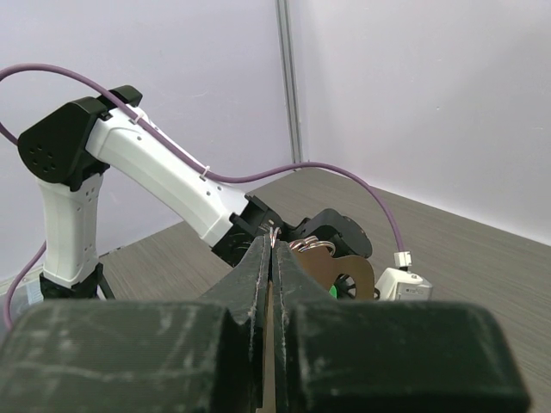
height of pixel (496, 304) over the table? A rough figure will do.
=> about 0.00 metres
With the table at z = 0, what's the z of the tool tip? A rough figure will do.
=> about 0.36 metres
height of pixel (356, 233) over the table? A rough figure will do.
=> about 0.23 metres
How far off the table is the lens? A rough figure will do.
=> about 0.44 metres
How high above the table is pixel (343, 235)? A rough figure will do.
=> about 0.24 metres
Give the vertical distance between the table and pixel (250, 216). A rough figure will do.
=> about 0.25 metres
